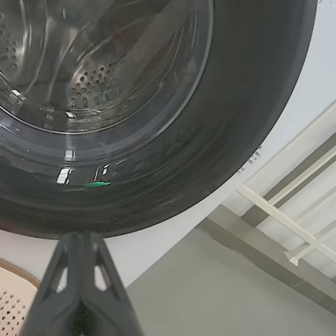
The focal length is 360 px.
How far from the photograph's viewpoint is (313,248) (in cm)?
199.6

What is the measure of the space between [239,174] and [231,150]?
83 millimetres

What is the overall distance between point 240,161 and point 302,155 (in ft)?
4.817

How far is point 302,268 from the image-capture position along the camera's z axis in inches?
80.07

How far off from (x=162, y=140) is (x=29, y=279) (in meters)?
0.303

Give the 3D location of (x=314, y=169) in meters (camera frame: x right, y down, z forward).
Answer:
(0.686, 0.018, 1.878)

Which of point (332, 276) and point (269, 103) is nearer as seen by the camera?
point (269, 103)

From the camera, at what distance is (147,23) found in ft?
1.395

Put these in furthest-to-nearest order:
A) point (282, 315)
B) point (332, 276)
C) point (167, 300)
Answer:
point (332, 276) > point (282, 315) > point (167, 300)

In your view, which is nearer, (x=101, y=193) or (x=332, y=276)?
(x=101, y=193)

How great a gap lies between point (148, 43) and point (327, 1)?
19.2 centimetres

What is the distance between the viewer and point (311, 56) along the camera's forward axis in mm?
460

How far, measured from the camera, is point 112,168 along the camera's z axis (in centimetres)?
46.8

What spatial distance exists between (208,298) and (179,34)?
99.2cm

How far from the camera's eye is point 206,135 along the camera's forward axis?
0.451 meters

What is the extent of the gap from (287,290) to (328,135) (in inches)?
29.85

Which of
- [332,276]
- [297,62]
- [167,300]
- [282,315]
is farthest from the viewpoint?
[332,276]

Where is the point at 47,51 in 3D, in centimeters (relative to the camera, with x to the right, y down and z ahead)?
(-14.4, -14.1, 43.0)

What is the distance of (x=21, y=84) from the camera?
441mm

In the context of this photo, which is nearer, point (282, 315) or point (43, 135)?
point (43, 135)

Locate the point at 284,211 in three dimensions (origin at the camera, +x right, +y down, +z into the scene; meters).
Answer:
(0.597, 0.233, 2.005)

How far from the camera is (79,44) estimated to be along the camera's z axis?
43.3 cm

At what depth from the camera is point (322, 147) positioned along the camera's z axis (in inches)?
71.45
